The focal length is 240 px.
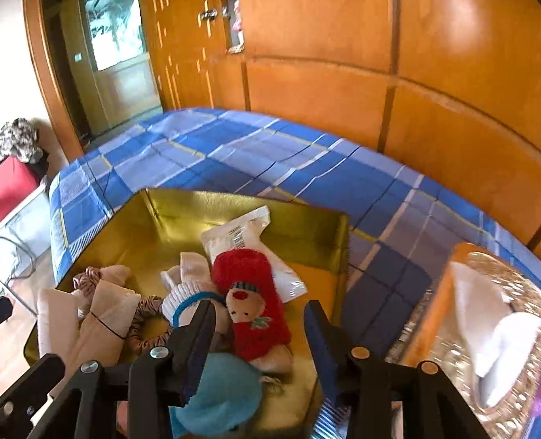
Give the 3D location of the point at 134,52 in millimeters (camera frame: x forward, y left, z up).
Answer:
(2406, 1830, 2399)

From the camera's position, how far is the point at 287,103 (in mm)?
544

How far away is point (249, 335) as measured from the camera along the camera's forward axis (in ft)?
0.51

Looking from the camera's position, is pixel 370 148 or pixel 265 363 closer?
pixel 265 363

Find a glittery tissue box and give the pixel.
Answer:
[502, 320]

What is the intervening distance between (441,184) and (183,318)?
44.9cm

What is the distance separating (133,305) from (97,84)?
11.258 ft

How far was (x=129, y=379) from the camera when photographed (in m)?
0.06

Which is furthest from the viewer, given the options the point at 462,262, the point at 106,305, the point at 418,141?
the point at 418,141

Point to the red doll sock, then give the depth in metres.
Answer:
(254,301), 0.172 metres

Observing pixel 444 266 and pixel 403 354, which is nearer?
pixel 403 354

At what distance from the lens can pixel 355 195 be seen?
339mm

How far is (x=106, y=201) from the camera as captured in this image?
1.217 feet

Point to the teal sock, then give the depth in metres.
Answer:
[224, 396], 0.111 metres

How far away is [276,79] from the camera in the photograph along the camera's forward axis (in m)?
0.52

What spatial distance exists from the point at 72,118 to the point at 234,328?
3.44 metres

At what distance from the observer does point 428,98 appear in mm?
318

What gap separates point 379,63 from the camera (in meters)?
0.34

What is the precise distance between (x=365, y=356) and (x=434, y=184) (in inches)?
16.03

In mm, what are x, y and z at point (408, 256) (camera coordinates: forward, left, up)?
(254, -164, -41)
